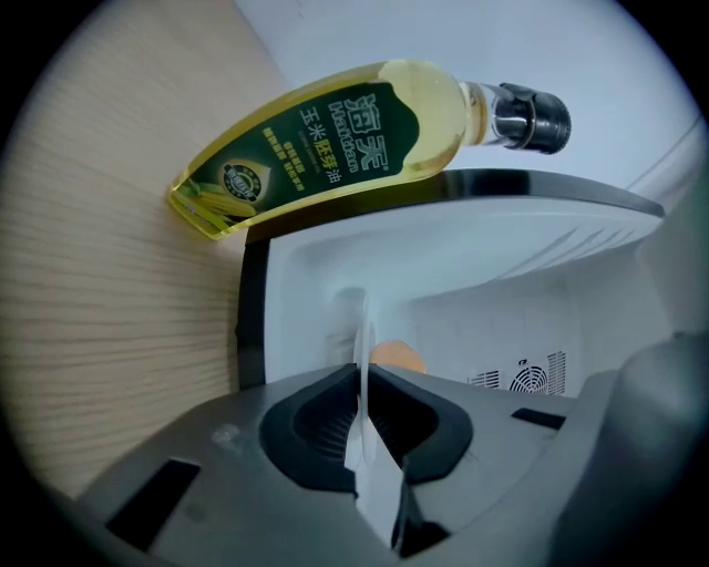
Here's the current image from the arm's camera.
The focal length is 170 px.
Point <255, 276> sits 78mm from the camera.
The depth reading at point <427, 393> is 64mm.
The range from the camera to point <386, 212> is 67mm.
